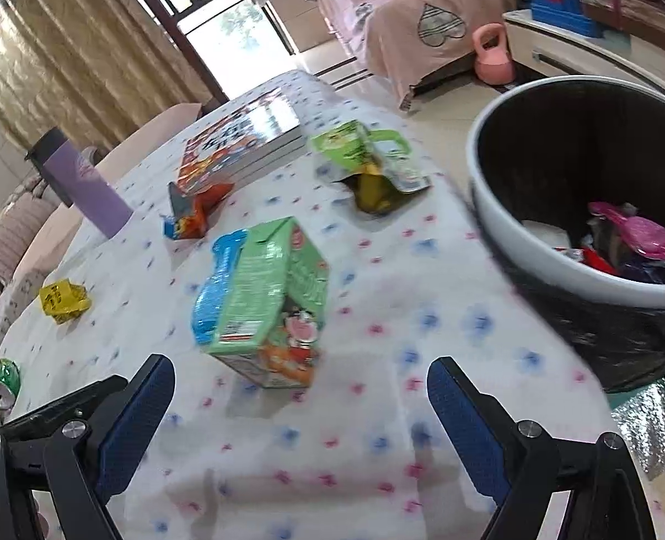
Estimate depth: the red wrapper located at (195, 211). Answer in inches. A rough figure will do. 11 in
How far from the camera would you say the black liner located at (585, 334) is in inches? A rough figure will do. 5 in
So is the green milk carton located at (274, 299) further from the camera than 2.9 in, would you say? yes
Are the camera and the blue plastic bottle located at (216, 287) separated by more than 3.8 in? yes
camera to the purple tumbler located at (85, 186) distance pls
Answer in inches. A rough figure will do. 15 in
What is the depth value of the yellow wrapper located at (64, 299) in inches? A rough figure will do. 13 in
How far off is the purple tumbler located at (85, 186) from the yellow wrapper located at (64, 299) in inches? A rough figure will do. 7 in
